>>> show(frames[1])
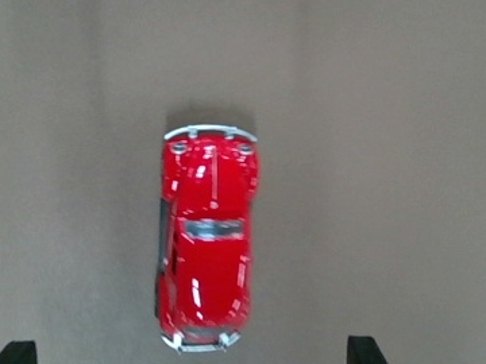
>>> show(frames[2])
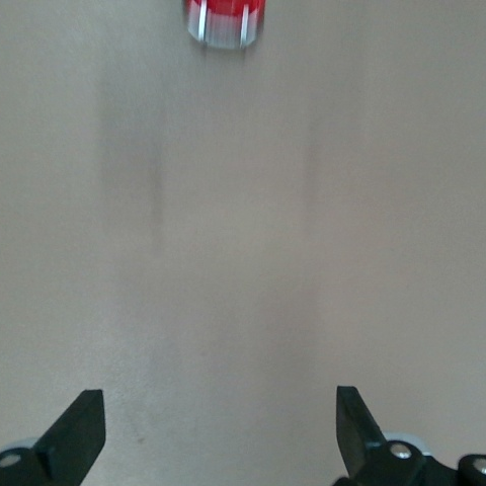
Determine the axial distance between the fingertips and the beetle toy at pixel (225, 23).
Approx. 7.4 cm.
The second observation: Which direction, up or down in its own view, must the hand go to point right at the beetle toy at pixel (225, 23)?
Up.
